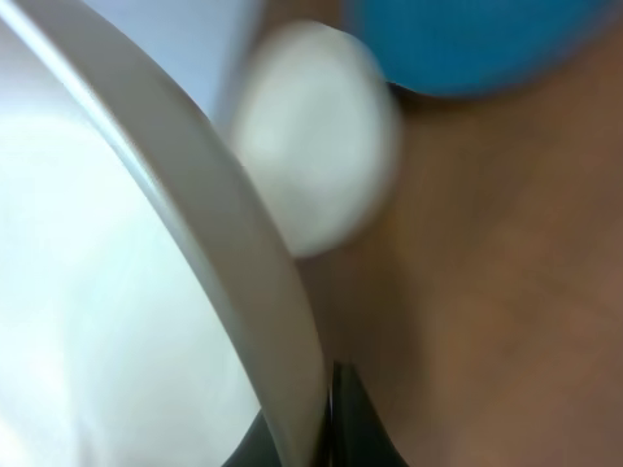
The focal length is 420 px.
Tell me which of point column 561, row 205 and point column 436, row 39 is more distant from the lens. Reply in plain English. I think point column 436, row 39.
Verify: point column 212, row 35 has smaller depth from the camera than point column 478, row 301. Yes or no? No
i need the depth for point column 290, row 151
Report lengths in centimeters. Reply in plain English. The depth is 46.3 centimeters.
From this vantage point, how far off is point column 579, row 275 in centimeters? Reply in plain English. Close to 25.4 centimeters.
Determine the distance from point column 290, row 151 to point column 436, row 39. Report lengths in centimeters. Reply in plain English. Close to 18.8 centimeters.
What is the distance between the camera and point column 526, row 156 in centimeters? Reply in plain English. Its depth is about 28.3 centimeters.
